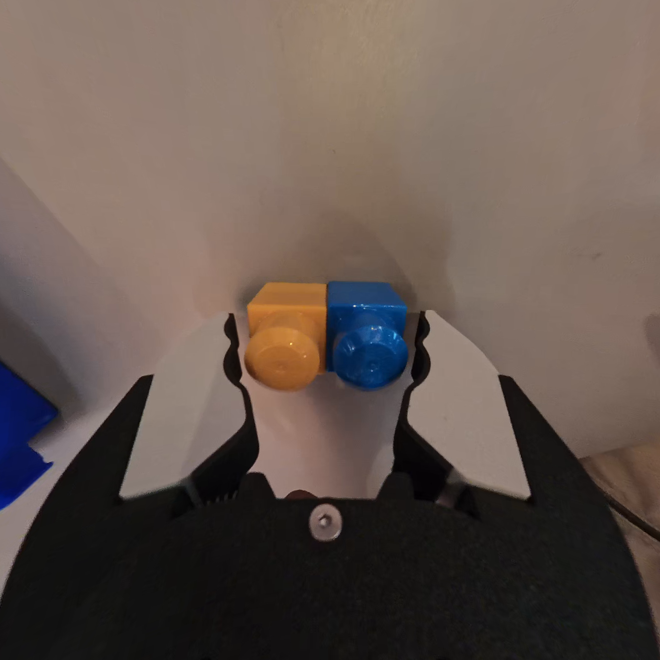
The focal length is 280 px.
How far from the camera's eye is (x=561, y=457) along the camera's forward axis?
64mm

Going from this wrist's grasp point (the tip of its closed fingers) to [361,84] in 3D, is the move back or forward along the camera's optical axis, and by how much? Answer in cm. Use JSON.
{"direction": "back", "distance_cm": 3.2}

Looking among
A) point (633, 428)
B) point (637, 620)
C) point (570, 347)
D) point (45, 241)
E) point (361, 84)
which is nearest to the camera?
point (637, 620)

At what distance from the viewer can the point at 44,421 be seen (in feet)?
0.53

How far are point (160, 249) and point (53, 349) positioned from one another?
0.298ft

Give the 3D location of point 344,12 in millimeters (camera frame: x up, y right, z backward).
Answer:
(118, 6, -102)

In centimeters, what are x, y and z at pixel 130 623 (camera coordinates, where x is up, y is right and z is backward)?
(-4.1, -2.8, -3.9)

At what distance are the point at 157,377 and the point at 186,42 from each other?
0.413 ft

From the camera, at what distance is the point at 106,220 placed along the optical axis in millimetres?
130

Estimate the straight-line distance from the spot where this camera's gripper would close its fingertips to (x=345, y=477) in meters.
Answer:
0.13

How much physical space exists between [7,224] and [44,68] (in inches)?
2.74

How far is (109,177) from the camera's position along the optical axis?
123 millimetres

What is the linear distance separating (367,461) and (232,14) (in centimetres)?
23.4

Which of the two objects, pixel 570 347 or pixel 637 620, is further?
pixel 570 347

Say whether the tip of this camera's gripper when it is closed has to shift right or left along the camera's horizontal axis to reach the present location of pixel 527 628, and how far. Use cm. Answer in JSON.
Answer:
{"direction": "right", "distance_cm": 2.8}

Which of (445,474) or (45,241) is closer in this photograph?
(445,474)

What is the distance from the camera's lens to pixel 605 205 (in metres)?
0.13

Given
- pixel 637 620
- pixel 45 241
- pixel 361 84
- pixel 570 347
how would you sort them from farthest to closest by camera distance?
pixel 570 347
pixel 45 241
pixel 361 84
pixel 637 620

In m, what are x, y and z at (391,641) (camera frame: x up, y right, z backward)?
(-0.042, 0.008, -0.037)

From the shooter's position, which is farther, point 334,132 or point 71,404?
point 71,404

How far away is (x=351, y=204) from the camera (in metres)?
0.13

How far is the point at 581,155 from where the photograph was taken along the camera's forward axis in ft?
0.40

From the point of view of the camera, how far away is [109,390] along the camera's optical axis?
16.7cm

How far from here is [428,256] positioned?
0.452ft

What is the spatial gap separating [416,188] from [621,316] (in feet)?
0.44

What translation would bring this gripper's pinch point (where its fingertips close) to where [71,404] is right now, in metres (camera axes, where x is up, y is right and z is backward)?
(-0.056, -0.158, -0.028)

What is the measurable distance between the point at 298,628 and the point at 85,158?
0.571 ft
